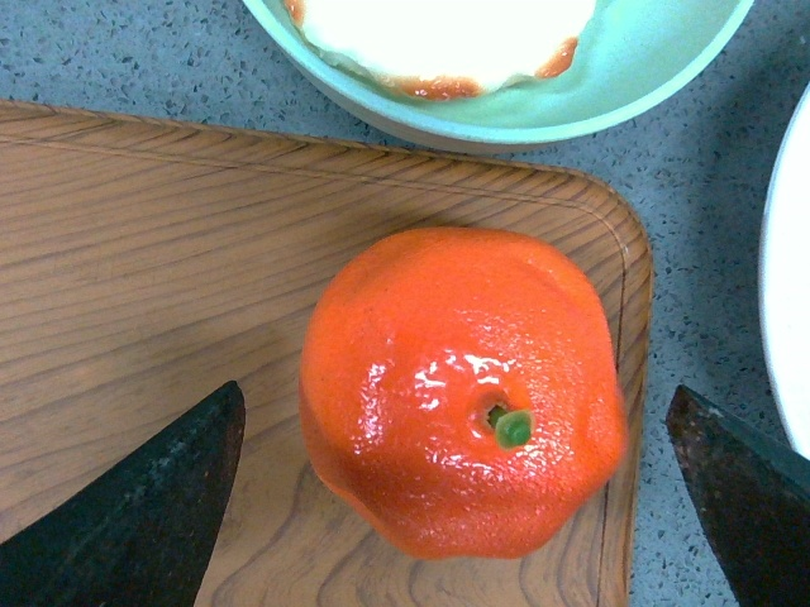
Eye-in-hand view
The move that takes the tool tip to the orange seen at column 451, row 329, in its own frame, is 0.00 m left, 0.02 m up and 0.00 m back.
Seen from the camera, the brown wood-grained board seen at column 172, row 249 lies at a depth of 0.14 m.
The forward offset of the pale green bowl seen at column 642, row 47 from the gripper's fingertips along the tool axis is 0.07 m.
Lining my fingers up with the brown wood-grained board takes a sideways move of 0.08 m left.
In end-effector coordinates, the vertical delta from the gripper's pointing axis to the brown wood-grained board is 0.01 m up.
The planar move that aligns the end effector with the pale green bowl is 0.05 m right and 0.06 m up.
